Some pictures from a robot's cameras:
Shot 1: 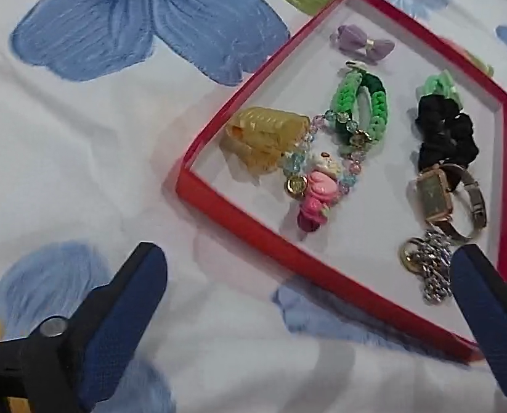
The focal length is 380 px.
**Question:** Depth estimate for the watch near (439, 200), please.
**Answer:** 23.2 centimetres.

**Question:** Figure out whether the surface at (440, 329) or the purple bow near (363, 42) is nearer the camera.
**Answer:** The surface at (440, 329).

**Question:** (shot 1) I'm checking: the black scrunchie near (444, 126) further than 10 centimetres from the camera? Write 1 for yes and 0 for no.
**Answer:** 1

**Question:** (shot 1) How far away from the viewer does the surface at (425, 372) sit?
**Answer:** 15.2 centimetres.

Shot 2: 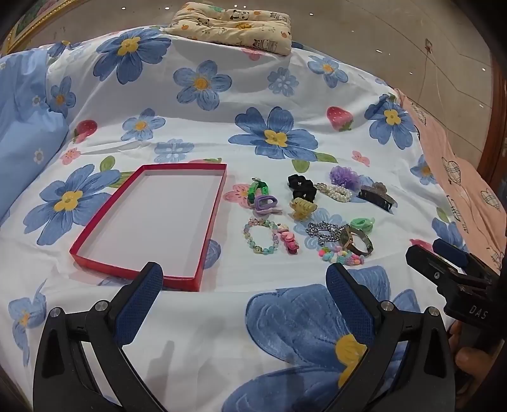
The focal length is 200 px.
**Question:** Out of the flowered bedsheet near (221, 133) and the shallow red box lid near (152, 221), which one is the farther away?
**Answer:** The flowered bedsheet.

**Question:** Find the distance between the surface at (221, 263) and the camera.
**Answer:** 24.7 centimetres.

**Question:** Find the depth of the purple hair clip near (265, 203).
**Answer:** 34.6 centimetres.

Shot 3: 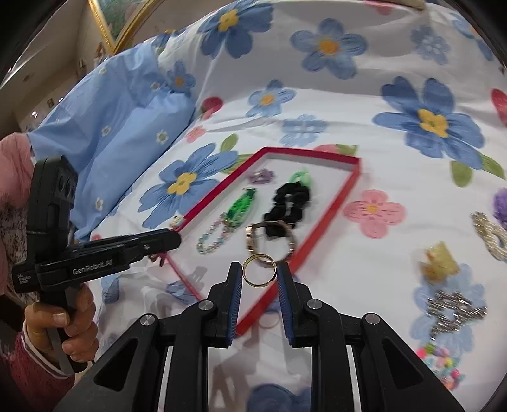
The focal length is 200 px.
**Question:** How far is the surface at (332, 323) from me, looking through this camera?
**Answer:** 6.5 centimetres.

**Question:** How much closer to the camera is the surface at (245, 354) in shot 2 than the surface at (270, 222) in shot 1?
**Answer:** 6.3 centimetres.

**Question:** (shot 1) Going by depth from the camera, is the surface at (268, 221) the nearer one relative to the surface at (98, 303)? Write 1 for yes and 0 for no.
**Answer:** 0

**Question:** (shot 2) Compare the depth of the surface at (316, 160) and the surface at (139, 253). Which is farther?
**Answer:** The surface at (316, 160).

